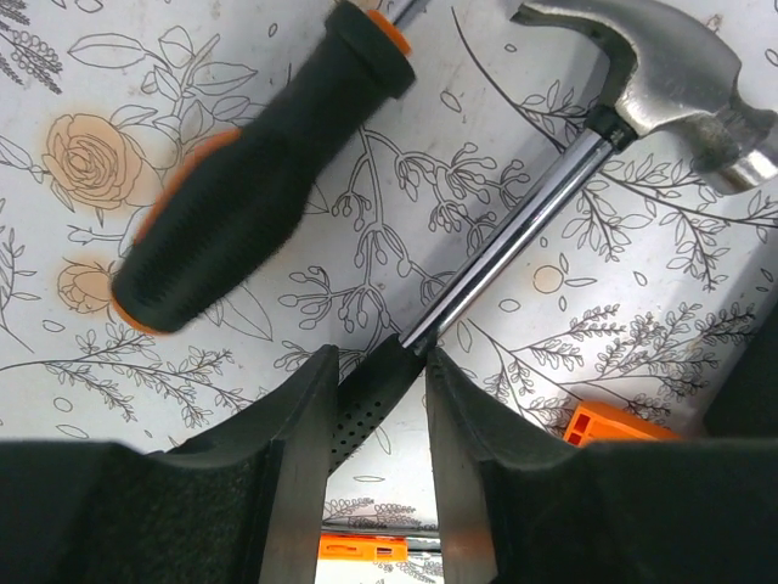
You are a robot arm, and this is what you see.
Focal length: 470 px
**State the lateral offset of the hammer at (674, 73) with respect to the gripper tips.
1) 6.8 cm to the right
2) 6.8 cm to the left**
1

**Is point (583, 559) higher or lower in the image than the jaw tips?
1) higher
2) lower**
2

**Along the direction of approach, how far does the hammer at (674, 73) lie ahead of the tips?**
2.6 cm

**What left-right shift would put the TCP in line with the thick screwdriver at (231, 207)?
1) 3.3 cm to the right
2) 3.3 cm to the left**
2

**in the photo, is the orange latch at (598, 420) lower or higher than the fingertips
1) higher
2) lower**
2

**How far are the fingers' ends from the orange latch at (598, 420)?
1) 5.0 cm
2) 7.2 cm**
2

